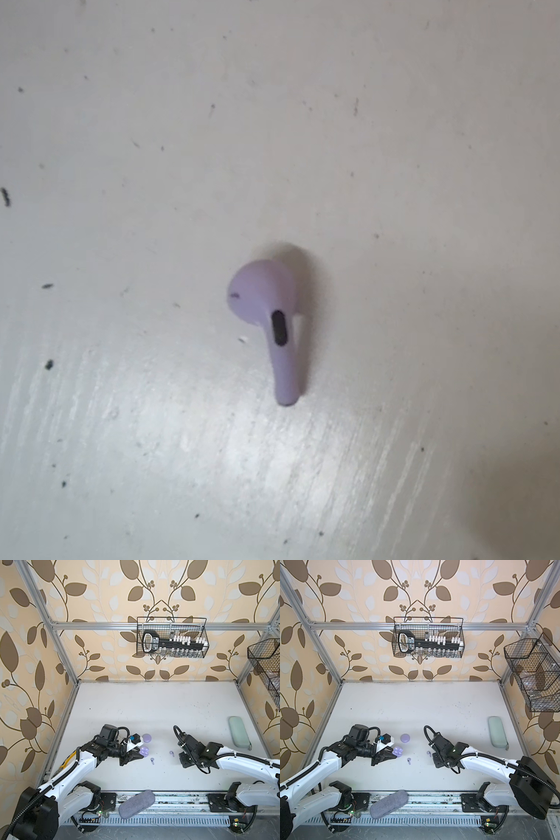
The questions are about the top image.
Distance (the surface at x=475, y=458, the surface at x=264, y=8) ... 4.4 in.
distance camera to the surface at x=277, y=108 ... 5.0 in.
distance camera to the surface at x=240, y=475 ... 5.1 in.
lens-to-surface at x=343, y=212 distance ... 4.8 in.
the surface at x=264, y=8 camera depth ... 5.0 in.
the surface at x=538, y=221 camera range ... 4.2 in.
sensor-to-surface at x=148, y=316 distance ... 5.4 in.
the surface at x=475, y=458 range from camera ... 4.4 in.
